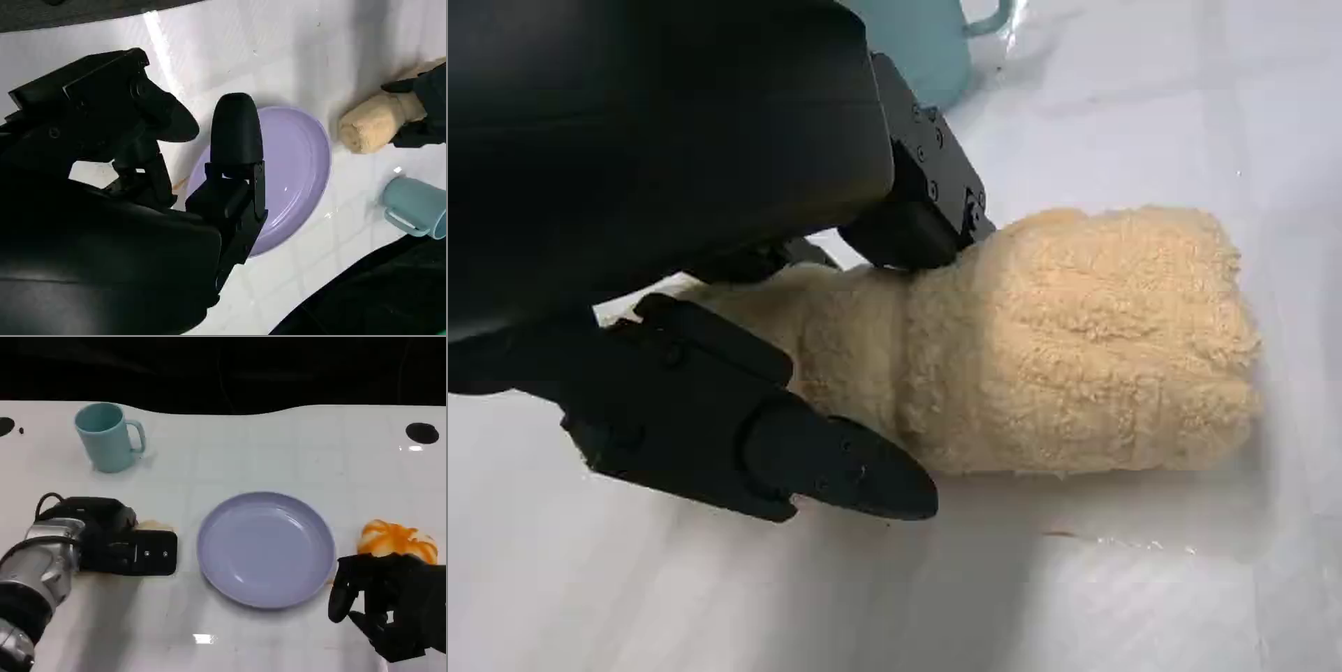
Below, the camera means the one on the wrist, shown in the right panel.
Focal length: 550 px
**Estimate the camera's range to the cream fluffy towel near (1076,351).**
11.1 cm.

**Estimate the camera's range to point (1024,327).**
11.5 cm.

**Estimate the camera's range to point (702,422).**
8.6 cm.

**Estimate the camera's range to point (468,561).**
22.6 cm.

